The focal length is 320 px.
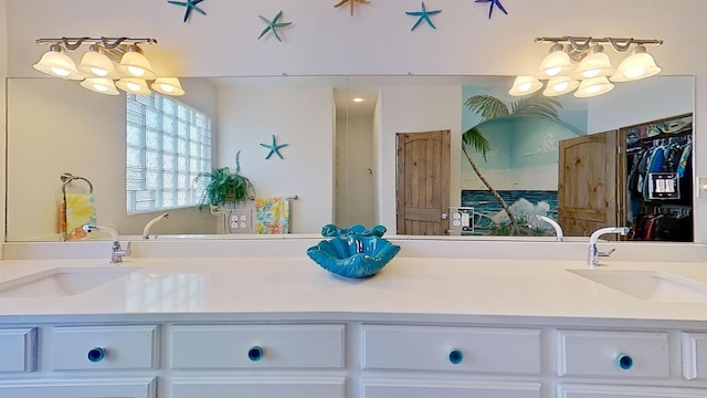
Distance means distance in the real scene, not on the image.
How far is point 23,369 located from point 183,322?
0.48 meters

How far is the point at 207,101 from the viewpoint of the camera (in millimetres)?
1707

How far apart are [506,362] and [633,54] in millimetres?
1555

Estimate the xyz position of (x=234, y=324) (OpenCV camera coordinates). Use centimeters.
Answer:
(-35, 36, 94)

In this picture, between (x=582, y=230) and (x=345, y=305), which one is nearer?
(x=345, y=305)

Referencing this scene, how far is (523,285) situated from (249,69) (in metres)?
1.59

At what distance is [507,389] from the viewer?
91cm

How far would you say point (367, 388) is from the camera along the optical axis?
3.05 feet

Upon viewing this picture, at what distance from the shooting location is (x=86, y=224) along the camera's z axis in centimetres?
163

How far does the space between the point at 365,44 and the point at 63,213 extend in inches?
68.6

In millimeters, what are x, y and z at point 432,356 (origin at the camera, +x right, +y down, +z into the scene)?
(226, 451, 924)

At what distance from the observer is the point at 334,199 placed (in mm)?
1779

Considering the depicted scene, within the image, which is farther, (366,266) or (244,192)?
(244,192)

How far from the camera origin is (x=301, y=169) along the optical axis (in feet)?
5.85

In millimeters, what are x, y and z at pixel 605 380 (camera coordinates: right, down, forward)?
(706, 508, 902)

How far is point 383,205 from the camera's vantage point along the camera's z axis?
1.78 m

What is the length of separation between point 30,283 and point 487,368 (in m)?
1.75

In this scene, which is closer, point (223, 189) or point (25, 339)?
point (25, 339)

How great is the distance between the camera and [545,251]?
1.59 m

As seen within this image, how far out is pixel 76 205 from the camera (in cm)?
164

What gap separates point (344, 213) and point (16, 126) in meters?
1.68
